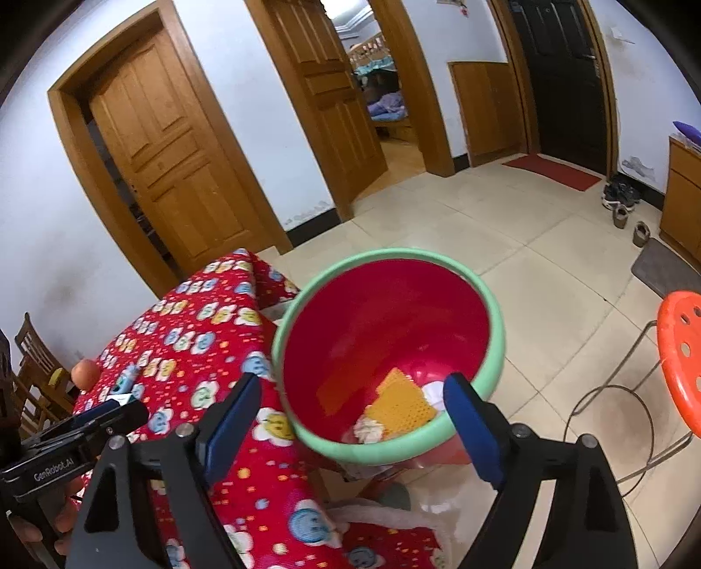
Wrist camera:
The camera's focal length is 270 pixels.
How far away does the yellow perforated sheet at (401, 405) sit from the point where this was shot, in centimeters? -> about 39 centimeters
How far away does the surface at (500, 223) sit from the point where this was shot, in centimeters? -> about 118 centimeters
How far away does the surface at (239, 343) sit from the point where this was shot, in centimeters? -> about 28 centimeters
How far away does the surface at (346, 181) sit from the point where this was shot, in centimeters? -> about 186 centimeters
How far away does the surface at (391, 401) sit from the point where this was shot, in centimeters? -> about 40 centimeters
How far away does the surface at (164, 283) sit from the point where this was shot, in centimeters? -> about 149 centimeters
